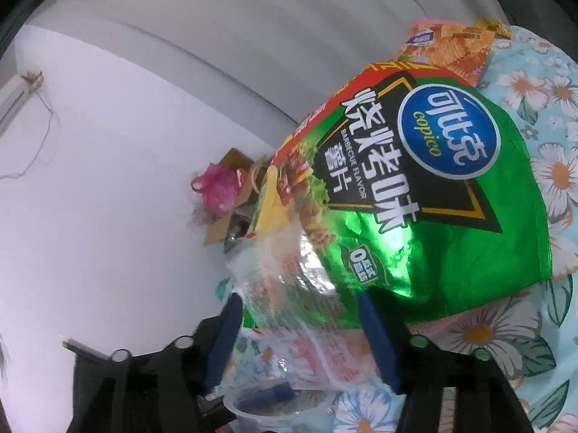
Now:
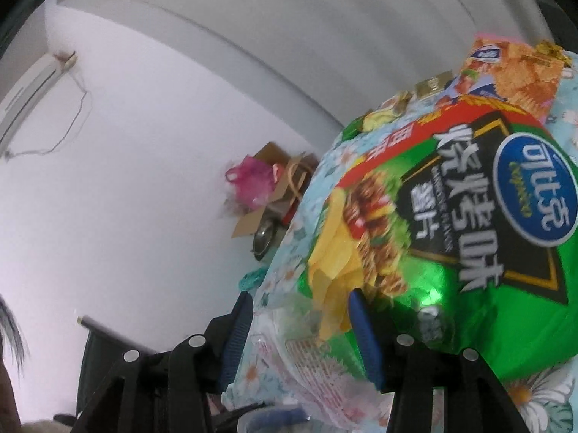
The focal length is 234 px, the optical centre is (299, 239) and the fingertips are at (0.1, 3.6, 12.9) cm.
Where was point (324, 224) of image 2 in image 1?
[263, 199]
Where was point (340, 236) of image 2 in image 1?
[276, 206]
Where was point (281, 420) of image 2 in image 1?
[268, 396]
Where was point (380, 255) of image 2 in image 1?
[305, 214]
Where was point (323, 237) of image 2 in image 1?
[263, 210]
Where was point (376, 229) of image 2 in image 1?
[300, 192]
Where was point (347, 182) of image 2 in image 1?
[279, 159]
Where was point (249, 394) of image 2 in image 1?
[228, 383]
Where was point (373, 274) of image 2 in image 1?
[300, 231]
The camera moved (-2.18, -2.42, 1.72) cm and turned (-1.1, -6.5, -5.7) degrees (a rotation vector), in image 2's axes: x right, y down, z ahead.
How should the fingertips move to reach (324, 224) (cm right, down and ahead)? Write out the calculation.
Same point in image 1: (263, 199)
Lens distortion: small
With the camera's turn undone = (263, 199) rotated by (1.1, 6.5, 5.7) degrees = (294, 193)
Parallax in y = 193 - 224 = -31 px
Pixels from centre = 193 - 239 = -46 px
Depth = (focal length * move down - pixels from centre * move ahead) / parallax = (234 * (-2.42) - (-46) * 1.72) / (-31) = (-566.28 - (-79.12)) / (-31) = -487.16 / (-31) = 15.7 cm
Right of the camera = (x - centre x) * depth / focal length = (324 - 299) * 15.7 / 234 = 1.7 cm
Down from the camera = (y - centre y) * depth / focal length = (224 - 239) * 15.7 / 234 = -1.0 cm
From the fingertips = (right, down, depth) - fingertips = (1.7, -1.0, 15.7) - (0.1, 3.6, 12.9) = (1.6, -4.6, 2.8) cm
Between the fingers? no
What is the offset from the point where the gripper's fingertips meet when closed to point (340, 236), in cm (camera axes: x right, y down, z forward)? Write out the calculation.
Same point in image 1: (276, 206)
Lens distortion: small
With the camera's turn undone = (276, 206) rotated by (1.1, 6.5, 5.7) degrees = (306, 201)
Parallax in y = 201 - 236 = -35 px
Pixels from centre = 201 - 239 = -38 px
Depth = (focal length * move down - pixels from centre * move ahead) / parallax = (234 * (-2.42) - (-38) * 1.72) / (-35) = (-566.28 - (-65.36)) / (-35) = -500.92 / (-35) = 14.3 cm
Right of the camera = (x - centre x) * depth / focal length = (340 - 299) * 14.3 / 234 = 2.5 cm
Down from the camera = (y - centre y) * depth / focal length = (236 - 239) * 14.3 / 234 = -0.2 cm
From the fingertips = (right, down, depth) - fingertips = (2.5, -0.2, 14.3) - (0.1, 3.6, 12.9) = (2.4, -3.8, 1.4) cm
Between the fingers? no
